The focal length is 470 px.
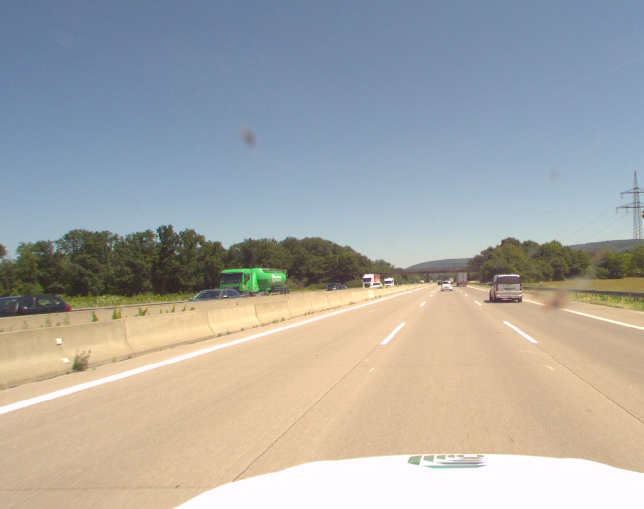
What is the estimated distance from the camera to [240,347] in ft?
40.4

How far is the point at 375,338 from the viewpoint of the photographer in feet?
42.1

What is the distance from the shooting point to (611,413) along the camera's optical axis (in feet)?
14.9

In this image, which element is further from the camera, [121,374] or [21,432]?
[121,374]

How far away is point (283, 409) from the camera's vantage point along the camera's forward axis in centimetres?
593

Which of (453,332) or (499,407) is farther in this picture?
(453,332)

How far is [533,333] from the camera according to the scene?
12.3 m

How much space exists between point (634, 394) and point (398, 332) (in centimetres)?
911

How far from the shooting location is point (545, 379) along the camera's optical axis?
645cm

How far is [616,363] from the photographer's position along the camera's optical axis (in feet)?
24.1

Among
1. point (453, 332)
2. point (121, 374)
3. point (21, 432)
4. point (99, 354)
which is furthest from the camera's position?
point (453, 332)

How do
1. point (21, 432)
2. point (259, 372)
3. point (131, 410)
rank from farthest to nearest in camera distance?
point (259, 372) → point (131, 410) → point (21, 432)

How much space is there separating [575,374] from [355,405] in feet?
11.8

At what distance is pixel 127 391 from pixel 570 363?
279 inches

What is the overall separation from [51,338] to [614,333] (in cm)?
1266

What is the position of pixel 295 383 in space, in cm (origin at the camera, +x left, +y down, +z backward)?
(33, 196, -744)

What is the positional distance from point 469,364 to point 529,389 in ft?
6.82

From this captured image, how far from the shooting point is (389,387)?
6712 mm

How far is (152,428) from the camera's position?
562cm

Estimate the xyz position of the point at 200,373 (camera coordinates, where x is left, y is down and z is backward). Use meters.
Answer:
(1.98, 2.07, -8.89)

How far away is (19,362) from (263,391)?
4.43 meters

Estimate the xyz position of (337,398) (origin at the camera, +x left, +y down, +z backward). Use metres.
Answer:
(-0.24, 1.88, -6.28)
